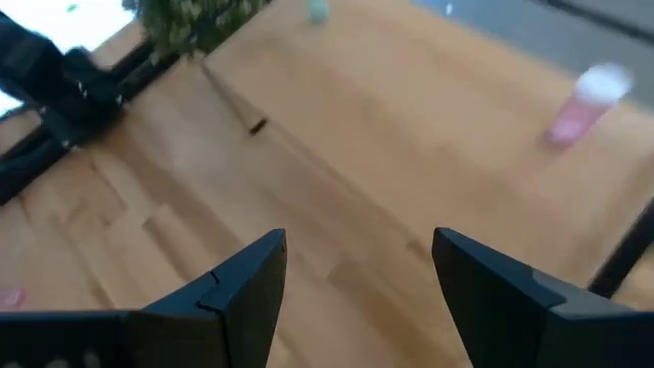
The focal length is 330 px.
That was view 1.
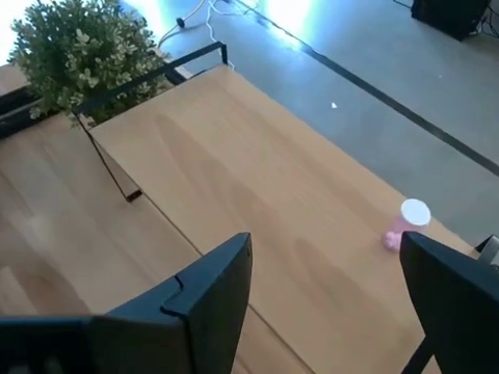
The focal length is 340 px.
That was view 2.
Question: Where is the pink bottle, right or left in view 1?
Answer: right

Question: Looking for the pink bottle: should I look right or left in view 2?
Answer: right

